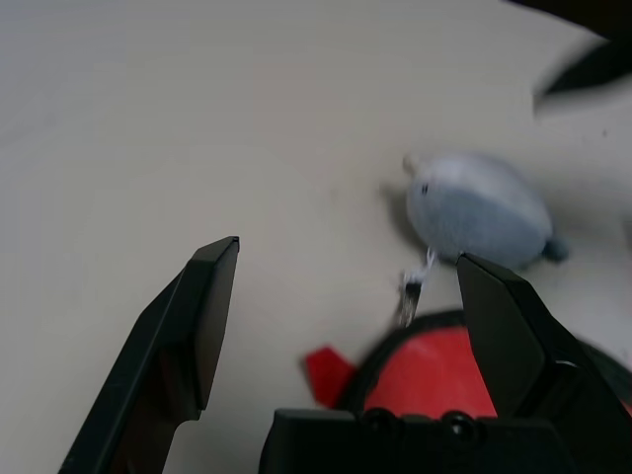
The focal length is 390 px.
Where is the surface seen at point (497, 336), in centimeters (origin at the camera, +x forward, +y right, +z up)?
(9.9, 4.6, -2.5)

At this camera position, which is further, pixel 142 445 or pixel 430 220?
pixel 430 220

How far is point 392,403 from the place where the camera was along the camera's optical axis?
0.201m

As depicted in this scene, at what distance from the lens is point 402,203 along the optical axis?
0.299 metres

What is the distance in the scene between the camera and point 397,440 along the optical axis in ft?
0.190

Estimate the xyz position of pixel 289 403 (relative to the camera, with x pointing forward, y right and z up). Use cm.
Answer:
(20.4, -1.4, -8.6)

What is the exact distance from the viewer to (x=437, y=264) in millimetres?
270

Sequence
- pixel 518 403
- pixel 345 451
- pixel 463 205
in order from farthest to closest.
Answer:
pixel 463 205, pixel 518 403, pixel 345 451

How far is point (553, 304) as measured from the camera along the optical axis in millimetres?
258

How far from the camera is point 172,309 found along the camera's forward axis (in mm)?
85

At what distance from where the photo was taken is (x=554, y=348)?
0.080m

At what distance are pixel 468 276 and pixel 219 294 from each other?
74 millimetres

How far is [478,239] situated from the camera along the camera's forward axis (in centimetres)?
24.3

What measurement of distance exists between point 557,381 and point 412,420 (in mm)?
38

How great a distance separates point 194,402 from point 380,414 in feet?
0.153

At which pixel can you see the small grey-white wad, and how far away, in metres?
(479, 209), 0.236 metres

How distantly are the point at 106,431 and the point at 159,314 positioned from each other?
2.8 cm
